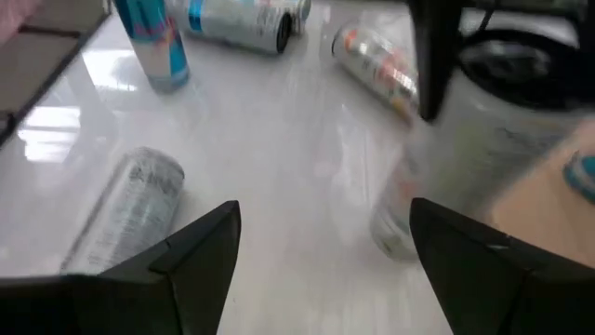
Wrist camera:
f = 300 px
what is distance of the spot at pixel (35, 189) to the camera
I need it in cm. It's about 28.8 cm away.
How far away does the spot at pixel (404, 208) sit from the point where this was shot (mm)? I'd say 191 mm.
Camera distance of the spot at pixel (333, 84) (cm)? 38.5 cm from the camera.
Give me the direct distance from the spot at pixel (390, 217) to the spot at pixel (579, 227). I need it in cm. About 15.9 cm, straight-line.
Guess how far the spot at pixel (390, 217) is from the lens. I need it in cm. Somewhere near 21.7 cm.
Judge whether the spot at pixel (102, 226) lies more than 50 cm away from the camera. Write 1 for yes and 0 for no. 0
